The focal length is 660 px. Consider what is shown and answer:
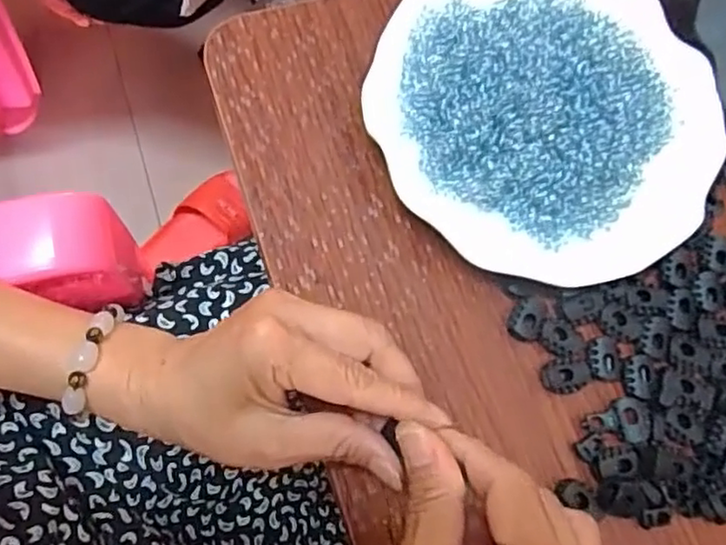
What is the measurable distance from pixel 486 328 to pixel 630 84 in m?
0.15

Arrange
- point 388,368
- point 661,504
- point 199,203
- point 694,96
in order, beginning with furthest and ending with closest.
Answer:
point 199,203
point 694,96
point 661,504
point 388,368

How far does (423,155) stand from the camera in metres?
0.34

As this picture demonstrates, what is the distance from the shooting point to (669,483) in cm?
34.7

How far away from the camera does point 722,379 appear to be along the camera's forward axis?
14.31 inches

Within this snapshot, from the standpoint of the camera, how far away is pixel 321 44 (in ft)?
1.22

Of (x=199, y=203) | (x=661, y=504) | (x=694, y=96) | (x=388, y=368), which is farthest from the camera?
(x=199, y=203)

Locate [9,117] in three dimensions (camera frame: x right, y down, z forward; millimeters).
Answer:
(-455, -199, 798)

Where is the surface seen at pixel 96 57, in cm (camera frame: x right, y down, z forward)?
(-37.1, -29.9, 87.5)

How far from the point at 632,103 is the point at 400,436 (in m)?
0.22

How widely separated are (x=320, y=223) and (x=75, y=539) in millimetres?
226

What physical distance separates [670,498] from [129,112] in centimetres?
78.8

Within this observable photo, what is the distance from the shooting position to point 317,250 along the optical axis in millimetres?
348

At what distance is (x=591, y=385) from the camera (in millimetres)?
354

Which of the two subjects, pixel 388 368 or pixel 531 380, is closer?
pixel 388 368

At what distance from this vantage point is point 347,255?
13.82 inches

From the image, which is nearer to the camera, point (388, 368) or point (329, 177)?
point (388, 368)

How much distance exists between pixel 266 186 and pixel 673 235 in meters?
0.21

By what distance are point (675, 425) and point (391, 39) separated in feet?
0.79

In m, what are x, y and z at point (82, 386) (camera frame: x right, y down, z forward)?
(-0.127, 0.052, 0.289)

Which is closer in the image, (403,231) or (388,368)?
(388,368)

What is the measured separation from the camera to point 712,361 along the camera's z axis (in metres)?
0.36

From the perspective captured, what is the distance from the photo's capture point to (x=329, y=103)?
364 millimetres
